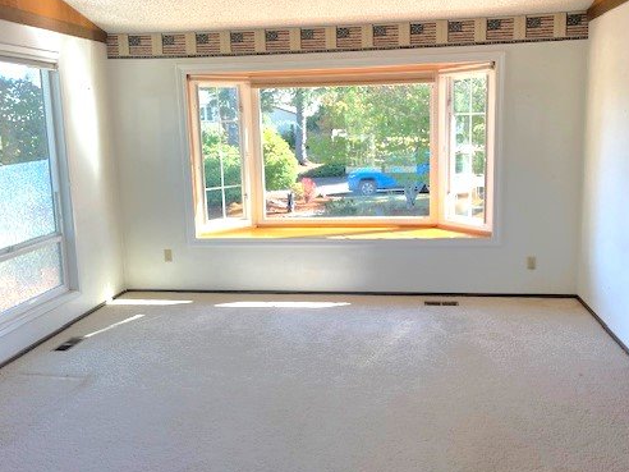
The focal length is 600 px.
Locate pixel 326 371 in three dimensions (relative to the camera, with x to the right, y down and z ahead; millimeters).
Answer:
(73, 799, 3534)

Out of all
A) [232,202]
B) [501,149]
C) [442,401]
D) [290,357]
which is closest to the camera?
[442,401]

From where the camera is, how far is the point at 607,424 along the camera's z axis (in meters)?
2.84

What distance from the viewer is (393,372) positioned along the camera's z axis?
3490 millimetres

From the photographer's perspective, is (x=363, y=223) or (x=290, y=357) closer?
(x=290, y=357)

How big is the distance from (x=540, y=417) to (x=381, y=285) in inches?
88.3

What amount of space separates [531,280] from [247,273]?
2381 mm

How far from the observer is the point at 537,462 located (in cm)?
255

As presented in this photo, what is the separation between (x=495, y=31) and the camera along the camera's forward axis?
4.56 m

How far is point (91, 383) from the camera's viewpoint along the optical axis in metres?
3.48

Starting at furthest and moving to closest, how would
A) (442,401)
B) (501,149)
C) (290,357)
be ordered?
(501,149)
(290,357)
(442,401)

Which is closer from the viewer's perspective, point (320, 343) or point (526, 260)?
point (320, 343)

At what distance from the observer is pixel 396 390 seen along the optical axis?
3259 mm

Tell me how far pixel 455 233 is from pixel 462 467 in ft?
9.26

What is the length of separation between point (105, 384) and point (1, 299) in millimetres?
1037

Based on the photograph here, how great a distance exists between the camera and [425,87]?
522 centimetres

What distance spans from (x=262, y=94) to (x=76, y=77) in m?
1.59

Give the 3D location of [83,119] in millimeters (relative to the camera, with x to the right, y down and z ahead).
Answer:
(-1791, -904, 4641)

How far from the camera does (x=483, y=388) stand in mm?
3256

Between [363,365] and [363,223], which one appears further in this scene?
[363,223]

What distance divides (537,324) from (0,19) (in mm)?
4068

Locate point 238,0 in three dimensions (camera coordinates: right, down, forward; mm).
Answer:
(-551, -1705, 4293)

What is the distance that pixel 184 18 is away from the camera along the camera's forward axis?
4629 millimetres
